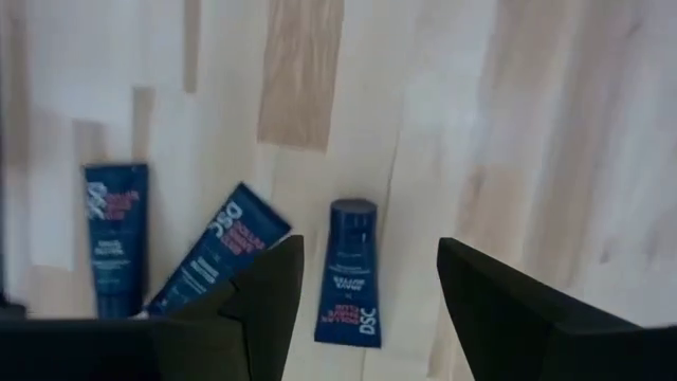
Input: What is the Euclidean distance from the gripper fingertips to the navy tube seen at column 116, row 181?
Output: Roughly 20.1 cm.
